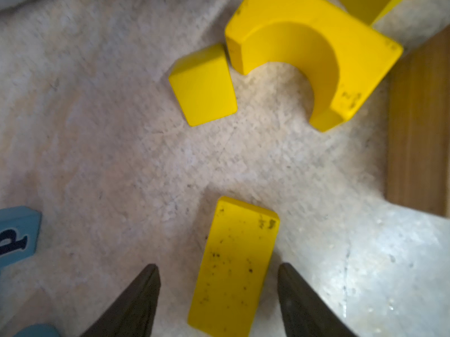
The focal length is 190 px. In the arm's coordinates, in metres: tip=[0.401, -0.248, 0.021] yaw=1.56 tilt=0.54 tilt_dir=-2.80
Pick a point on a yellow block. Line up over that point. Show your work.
Yellow block: at (245, 227)
Going straight down, the gripper lands at: (217, 273)
Offset right in the picture ≈ 0.015 m
Offset up in the picture ≈ 0.023 m
Picture right, in the arm's axes = (cos(yaw), sin(yaw)) = (cos(1.56), sin(1.56)) = (0.011, 1.000)
Picture up, in the arm's axes = (-sin(yaw), cos(yaw)) = (-1.000, 0.011)
Move = offset right × picture right + offset up × picture up = 0.015 × (0.011, 1.000) + 0.023 × (-1.000, 0.011) = (-0.023, 0.015) m
New position = tip + move = (0.401, -0.248) + (-0.023, 0.015) = (0.378, -0.233) m
Distance to move = √((-0.023)² + 0.015²) = 0.027 m
Lined up to begin with (within 0.02 m)? 0.027 ≥ 0.02, so no
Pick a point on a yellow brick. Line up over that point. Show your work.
Yellow brick: at (305, 34)
Going straight down, the gripper lands at: (217, 273)
Offset right in the picture ≈ 0.039 m
Offset up in the picture ≈ 0.098 m
Picture right, in the arm's axes = (cos(yaw), sin(yaw)) = (cos(1.56), sin(1.56)) = (0.011, 1.000)
Picture up, in the arm's axes = (-sin(yaw), cos(yaw)) = (-1.000, 0.011)
Move = offset right × picture right + offset up × picture up = 0.039 × (0.011, 1.000) + 0.098 × (-1.000, 0.011) = (-0.098, 0.040) m
New position = tip + move = (0.401, -0.248) + (-0.098, 0.040) = (0.303, -0.208) m
Distance to move = √((-0.098)² + 0.040²) = 0.106 m
Lined up to begin with (within 0.02 m)? 0.106 ≥ 0.02, so no
